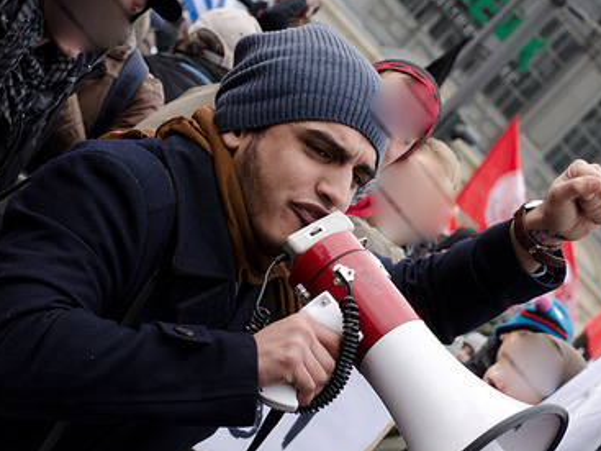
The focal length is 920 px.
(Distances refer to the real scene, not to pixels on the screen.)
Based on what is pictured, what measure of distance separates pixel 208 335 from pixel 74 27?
1266 mm

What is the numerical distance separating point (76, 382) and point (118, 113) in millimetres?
1981

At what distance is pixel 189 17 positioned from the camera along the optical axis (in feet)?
22.9

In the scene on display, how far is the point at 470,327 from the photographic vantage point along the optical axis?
2033 millimetres

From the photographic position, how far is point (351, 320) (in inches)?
57.2

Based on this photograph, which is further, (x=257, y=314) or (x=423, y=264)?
(x=423, y=264)

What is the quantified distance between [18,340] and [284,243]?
0.48 m

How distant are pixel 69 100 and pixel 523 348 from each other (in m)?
1.87

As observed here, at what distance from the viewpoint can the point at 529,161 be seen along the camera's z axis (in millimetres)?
18920

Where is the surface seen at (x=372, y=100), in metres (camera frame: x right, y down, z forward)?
(0.14, -0.24, 1.73)

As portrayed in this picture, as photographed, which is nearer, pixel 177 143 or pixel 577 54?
pixel 177 143

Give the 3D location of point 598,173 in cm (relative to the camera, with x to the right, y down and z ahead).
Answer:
(59, -10, 179)

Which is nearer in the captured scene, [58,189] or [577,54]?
[58,189]

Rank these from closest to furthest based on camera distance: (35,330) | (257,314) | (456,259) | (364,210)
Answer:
(35,330) → (257,314) → (456,259) → (364,210)

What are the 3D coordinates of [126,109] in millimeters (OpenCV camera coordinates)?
(-601, -403, 3204)

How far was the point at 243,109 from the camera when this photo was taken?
170 centimetres

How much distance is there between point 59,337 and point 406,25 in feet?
55.7

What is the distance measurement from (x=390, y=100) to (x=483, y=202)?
441 centimetres

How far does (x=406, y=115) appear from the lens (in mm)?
2320

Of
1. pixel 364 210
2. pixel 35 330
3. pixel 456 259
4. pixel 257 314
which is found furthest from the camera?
pixel 364 210

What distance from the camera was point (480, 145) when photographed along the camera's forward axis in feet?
58.6

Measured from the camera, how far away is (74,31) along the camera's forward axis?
240 centimetres

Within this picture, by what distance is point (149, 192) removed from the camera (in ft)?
5.08
